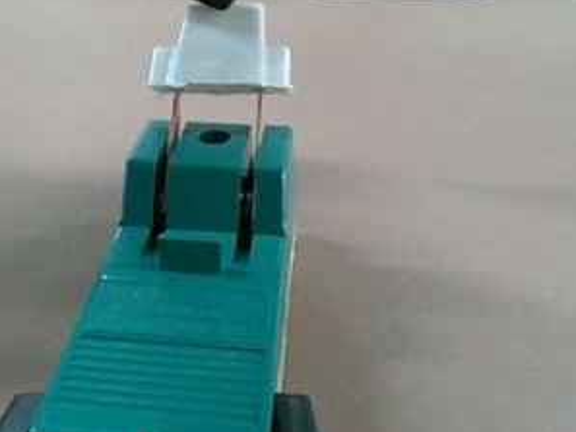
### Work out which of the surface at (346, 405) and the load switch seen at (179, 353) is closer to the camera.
The load switch seen at (179, 353)

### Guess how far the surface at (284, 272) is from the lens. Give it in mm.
176 millimetres

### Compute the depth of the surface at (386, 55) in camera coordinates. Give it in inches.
16.2 inches

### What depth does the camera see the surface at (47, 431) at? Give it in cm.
13.2 centimetres

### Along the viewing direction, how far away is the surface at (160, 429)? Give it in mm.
133 millimetres

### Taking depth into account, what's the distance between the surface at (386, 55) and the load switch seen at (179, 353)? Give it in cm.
29.5 centimetres

